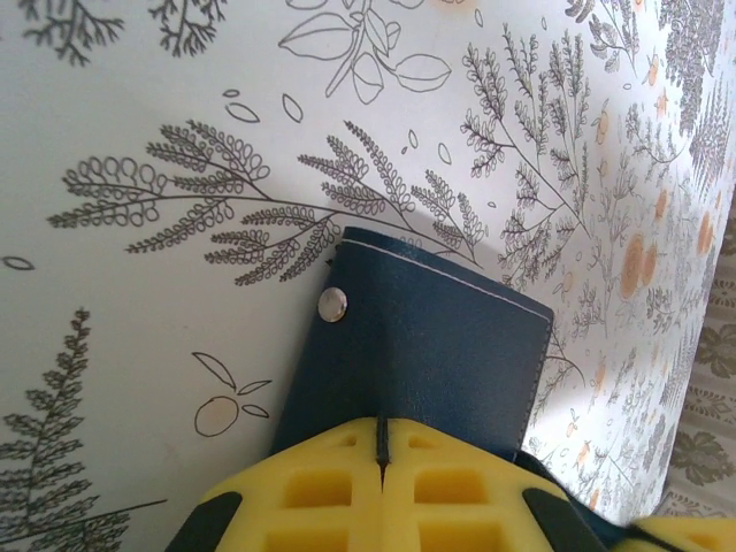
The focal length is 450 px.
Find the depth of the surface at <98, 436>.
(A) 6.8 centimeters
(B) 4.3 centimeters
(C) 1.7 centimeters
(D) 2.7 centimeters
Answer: (A) 6.8 centimeters
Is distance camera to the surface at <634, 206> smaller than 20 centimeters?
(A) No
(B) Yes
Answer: (A) No
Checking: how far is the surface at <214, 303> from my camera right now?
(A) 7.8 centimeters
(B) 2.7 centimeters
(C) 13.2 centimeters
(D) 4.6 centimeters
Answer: (A) 7.8 centimeters
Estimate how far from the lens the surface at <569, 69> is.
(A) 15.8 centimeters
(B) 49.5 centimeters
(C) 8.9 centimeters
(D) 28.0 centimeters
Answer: (A) 15.8 centimeters
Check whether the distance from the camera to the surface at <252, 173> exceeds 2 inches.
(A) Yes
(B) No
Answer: (A) Yes
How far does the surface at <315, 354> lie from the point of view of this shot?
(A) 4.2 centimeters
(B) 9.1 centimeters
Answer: (B) 9.1 centimeters
